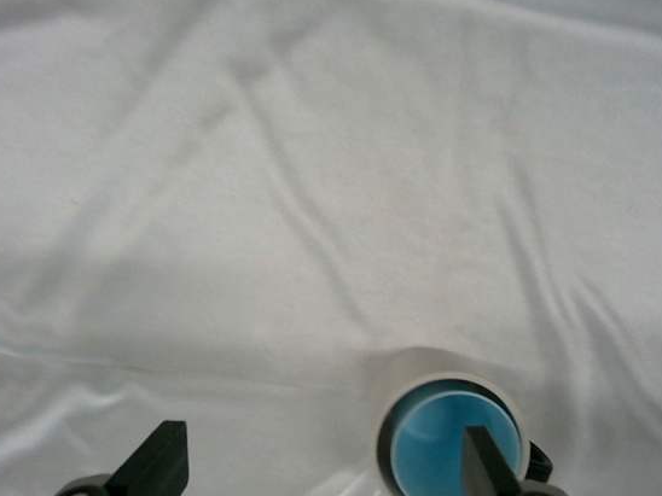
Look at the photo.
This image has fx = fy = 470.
Query: How far off is the spot at (280, 474) from the spot at (221, 28), in millimetres? Return JSON.
Result: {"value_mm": 339}
Query: What's the spatial distance between the spot at (170, 40) and the spot at (457, 400), in millimetres? Return JSON.
Result: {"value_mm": 323}
Query: Can you see the bare cloth? Return JSON.
Result: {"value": true}
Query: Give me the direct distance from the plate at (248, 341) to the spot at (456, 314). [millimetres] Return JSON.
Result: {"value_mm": null}
